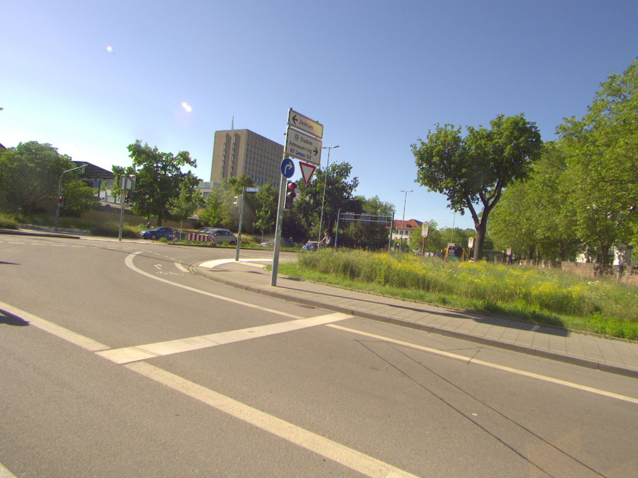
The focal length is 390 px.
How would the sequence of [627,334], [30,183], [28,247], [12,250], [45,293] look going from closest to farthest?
[45,293], [627,334], [12,250], [28,247], [30,183]

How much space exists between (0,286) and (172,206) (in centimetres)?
4582

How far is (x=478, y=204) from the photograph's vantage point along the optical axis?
1006 inches

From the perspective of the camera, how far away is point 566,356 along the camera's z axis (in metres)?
7.36

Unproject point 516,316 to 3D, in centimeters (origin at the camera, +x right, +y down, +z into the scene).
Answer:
(534, 204, 1062)

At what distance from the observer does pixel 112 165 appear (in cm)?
5038

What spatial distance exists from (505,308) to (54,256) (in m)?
14.6

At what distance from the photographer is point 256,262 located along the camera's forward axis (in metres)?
19.7

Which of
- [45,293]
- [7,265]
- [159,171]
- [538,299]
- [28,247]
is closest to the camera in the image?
[45,293]

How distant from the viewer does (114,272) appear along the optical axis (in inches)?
461

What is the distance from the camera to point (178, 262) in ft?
54.7

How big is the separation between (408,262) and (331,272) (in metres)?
3.13

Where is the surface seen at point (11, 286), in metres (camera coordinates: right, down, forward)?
(-6.03, 0.91, 7.69)

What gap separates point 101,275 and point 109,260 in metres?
4.05

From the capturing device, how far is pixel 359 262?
603 inches

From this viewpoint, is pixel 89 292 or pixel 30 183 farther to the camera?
pixel 30 183

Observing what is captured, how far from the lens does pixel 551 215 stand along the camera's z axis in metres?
40.6

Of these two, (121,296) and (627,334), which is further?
(627,334)

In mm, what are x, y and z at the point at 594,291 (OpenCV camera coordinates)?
(9360, 1729, 13345)

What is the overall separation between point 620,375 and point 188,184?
5252 centimetres

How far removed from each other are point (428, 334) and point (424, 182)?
1994 cm

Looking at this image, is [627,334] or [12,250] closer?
[627,334]

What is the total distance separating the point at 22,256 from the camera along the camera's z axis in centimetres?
1248
